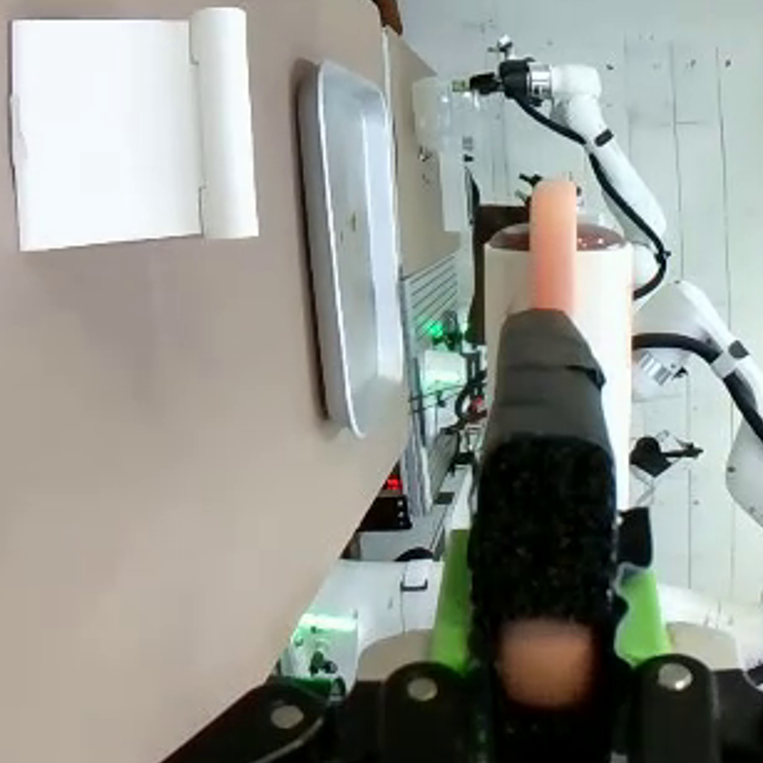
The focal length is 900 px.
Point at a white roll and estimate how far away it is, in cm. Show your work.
Pixel: (219, 60)
Edge pixels: (215, 8), (231, 236)
Apparent span = sqrt((231 - 215)**2 + (236 - 8)**2) = 229 px
Real span ~ 10.6 cm
Distance from the camera = focal length * real span / apparent span = 900 * 10.6 / 229 = 41.7 cm
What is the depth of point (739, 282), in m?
3.866
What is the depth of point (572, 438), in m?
0.109
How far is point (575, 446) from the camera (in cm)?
10.9
